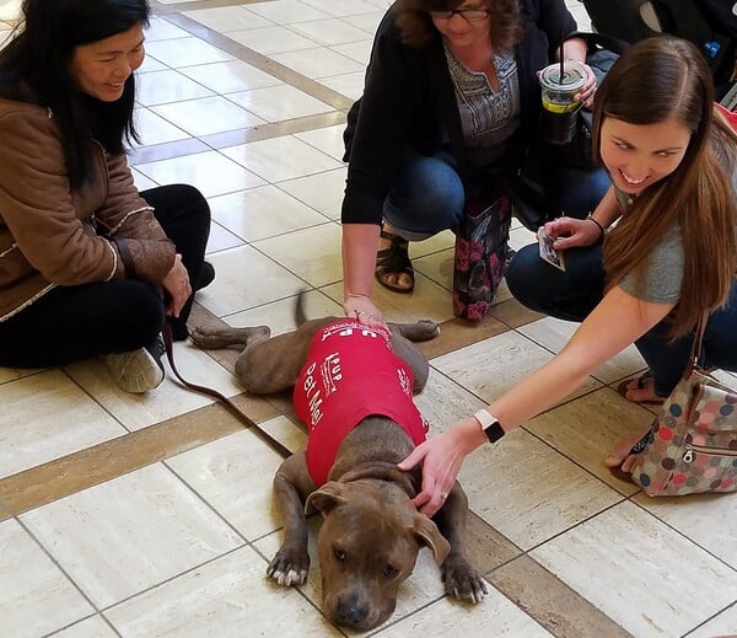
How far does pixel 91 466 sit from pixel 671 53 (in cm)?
153

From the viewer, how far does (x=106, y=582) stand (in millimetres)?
2098

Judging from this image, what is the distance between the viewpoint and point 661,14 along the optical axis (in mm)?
3422

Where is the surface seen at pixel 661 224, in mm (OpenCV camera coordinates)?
(601, -194, 2186)

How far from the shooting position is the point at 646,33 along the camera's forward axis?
3492 mm

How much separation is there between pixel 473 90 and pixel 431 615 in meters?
1.42

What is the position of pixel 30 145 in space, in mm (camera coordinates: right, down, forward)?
(-754, -386, 2373)

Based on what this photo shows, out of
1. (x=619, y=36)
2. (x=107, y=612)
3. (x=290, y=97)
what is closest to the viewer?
(x=107, y=612)

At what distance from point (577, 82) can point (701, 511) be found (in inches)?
45.1

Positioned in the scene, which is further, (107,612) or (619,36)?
(619,36)

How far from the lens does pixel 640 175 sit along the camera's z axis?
7.13 ft

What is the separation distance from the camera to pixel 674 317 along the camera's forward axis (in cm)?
233

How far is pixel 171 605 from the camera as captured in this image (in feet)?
6.74

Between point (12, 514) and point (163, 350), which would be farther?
point (163, 350)

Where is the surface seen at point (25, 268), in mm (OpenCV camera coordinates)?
(-830, -122, 2576)

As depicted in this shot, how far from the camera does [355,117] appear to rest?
3.13m

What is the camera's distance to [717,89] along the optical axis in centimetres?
347

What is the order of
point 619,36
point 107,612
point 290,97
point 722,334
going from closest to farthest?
point 107,612
point 722,334
point 619,36
point 290,97

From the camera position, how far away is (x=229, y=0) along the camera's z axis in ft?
19.8

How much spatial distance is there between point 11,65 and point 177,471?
3.22ft

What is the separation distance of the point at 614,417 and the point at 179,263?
120cm

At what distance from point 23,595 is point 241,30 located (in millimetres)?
4070
